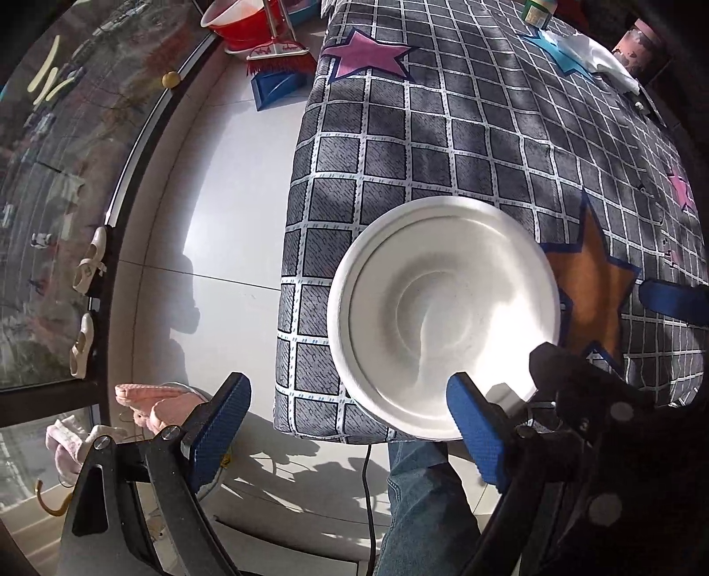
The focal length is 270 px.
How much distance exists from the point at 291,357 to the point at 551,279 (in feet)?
0.631

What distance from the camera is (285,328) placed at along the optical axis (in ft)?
0.660

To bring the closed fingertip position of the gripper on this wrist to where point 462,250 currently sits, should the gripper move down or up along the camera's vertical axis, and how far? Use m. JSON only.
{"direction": "up", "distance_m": 0.069}

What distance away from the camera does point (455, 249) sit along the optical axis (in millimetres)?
168

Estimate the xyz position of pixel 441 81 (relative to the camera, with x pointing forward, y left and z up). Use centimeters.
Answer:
(20.3, -9.8, 23.1)

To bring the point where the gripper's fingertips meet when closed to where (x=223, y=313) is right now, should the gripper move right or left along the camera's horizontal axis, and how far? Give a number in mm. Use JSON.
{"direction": "left", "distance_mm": 388}

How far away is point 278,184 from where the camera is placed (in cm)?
79.2

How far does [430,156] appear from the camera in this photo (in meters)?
0.199

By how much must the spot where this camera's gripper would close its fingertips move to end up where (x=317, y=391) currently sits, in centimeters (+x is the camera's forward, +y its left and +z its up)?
(6.4, 2.2, -3.2)

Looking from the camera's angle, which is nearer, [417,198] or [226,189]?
[417,198]

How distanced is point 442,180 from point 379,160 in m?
0.053

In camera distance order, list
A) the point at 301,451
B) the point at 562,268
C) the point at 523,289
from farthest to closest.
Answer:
the point at 301,451 > the point at 562,268 > the point at 523,289

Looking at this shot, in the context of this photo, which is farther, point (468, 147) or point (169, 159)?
point (169, 159)

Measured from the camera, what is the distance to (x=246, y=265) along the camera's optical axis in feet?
2.588

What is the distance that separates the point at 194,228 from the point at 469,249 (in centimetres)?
92.3

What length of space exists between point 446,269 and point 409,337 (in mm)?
53

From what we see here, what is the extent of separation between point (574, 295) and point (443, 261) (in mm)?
139

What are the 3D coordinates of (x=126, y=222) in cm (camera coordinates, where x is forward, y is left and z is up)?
(70.6, 79.3, 28.7)

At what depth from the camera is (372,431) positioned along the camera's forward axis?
7.43 inches

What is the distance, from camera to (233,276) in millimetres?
792

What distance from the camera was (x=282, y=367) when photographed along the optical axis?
0.201 metres

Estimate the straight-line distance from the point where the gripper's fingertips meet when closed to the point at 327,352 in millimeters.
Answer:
66

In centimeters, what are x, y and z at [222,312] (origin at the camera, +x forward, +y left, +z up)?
(79.1, 39.2, -3.1)

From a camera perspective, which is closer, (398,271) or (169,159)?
(398,271)

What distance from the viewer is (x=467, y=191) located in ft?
0.640

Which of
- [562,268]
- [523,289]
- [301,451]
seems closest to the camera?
[523,289]

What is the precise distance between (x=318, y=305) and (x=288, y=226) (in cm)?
7.1
